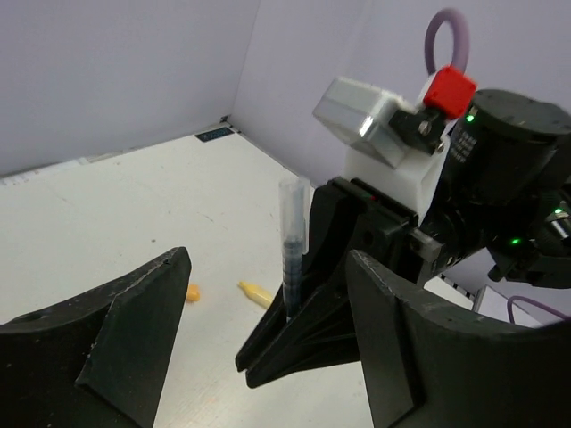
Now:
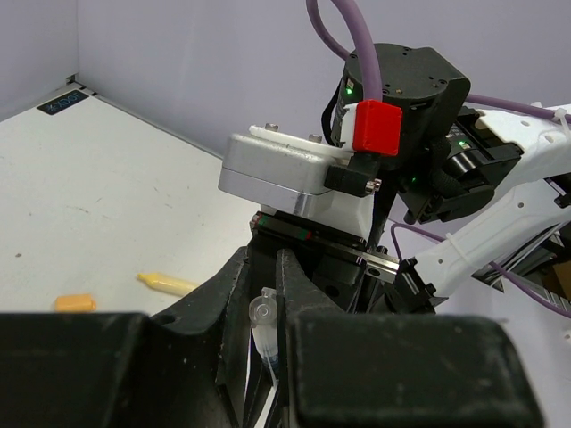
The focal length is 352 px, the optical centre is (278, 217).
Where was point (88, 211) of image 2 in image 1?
[212, 220]
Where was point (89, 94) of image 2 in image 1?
[235, 132]
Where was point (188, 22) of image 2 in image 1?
[330, 79]
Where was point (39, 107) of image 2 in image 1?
[196, 135]
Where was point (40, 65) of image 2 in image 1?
[206, 104]
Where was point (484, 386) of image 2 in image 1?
on the gripper
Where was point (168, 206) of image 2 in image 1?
[278, 231]
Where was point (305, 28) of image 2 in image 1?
hidden
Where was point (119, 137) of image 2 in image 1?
[250, 167]
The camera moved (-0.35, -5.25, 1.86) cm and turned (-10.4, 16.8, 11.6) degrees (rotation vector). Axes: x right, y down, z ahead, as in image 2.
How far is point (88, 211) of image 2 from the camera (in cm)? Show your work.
Same point in image 1: (212, 220)
Lens distortion: small
Corrected for the turn = (212, 220) rotated by (10.4, -16.8, -11.6) degrees = (90, 179)
Disparity in y = 179 - 211 = -32 px
Pixels from centre = 179 - 217 = -38 px
Depth = (focal length × move down - pixels from centre × move ahead) / disparity = (352 × (-5.25) - (-38) × 1.86) / (-32) = (-1848 - (-70.68)) / (-32) = -1777.32 / (-32) = 55.5 cm
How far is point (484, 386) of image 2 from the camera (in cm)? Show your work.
Same point in image 1: it moves with the camera, so can't triangulate
Estimated depth ≈ 3.0 cm
